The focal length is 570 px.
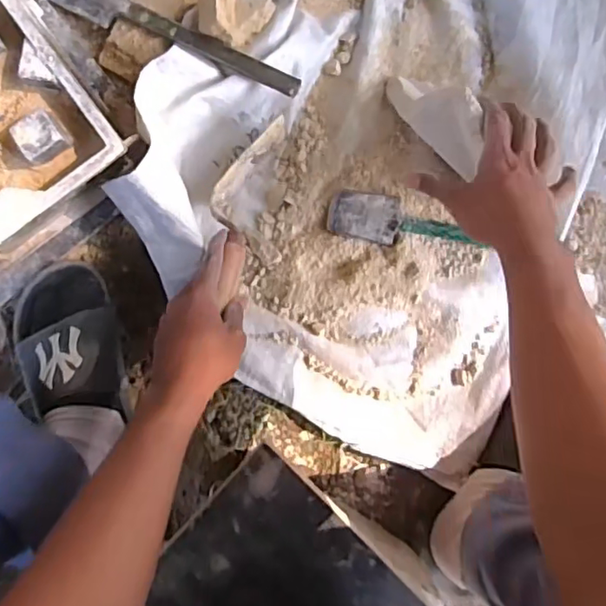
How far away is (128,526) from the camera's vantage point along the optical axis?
0.411 meters

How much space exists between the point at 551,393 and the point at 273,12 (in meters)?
0.456

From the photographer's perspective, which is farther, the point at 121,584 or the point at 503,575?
the point at 503,575

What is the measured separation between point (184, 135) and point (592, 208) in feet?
1.518

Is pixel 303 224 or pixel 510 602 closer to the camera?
pixel 510 602

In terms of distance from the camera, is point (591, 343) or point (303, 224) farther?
point (303, 224)

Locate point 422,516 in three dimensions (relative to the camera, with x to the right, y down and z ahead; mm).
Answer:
(120, 213, 679)

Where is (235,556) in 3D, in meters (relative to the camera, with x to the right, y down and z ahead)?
(-0.064, 0.209, 0.540)

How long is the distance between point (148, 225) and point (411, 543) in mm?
437

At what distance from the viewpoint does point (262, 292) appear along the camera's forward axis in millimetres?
638

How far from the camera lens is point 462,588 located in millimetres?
630

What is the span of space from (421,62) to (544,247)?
29.6 centimetres

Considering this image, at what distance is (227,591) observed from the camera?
1.782 ft

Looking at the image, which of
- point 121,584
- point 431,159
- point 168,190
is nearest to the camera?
point 121,584

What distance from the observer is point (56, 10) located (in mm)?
580

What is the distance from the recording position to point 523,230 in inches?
19.03

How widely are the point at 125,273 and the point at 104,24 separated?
0.287m

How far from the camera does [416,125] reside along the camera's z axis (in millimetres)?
605

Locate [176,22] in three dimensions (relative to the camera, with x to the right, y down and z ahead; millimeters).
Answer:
(-140, -311, 569)

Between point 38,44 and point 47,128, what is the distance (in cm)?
8.1

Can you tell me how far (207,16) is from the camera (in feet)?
1.835

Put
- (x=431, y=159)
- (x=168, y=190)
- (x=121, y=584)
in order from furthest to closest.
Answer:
(x=431, y=159) > (x=168, y=190) > (x=121, y=584)

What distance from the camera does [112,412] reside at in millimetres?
581
